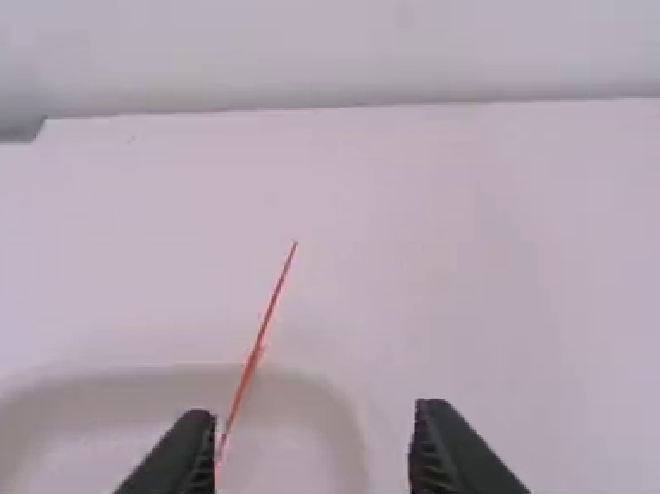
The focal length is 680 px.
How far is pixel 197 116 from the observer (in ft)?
1.80

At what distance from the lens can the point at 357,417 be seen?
1.038 feet

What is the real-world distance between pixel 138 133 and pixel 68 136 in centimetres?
5.6

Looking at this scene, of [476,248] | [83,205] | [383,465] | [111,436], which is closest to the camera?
[383,465]

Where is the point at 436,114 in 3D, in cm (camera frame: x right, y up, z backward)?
(8.7, 10.9, -54.9)

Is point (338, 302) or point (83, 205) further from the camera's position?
point (83, 205)

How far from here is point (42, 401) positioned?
331 mm

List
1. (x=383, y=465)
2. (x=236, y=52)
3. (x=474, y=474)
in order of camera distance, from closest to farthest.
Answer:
(x=474, y=474)
(x=383, y=465)
(x=236, y=52)

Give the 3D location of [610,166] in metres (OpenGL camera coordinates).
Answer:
(0.208, 0.060, -0.500)

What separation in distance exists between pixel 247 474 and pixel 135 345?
0.351ft

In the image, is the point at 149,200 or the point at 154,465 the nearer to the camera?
the point at 154,465

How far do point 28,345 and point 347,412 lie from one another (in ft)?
0.64

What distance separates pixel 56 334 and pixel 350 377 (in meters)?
0.17

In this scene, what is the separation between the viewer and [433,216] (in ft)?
1.52

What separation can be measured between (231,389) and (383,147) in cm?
24.7

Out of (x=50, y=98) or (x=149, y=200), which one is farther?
(x=50, y=98)

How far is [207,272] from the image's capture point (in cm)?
42.8

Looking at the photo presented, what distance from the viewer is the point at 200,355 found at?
38.5 centimetres

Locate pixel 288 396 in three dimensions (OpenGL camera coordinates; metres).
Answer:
(-0.021, -0.074, -0.340)

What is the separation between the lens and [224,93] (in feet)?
1.84

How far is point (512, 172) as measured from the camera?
19.49 inches

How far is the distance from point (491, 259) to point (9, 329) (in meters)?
0.30

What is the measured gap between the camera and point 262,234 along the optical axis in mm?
452
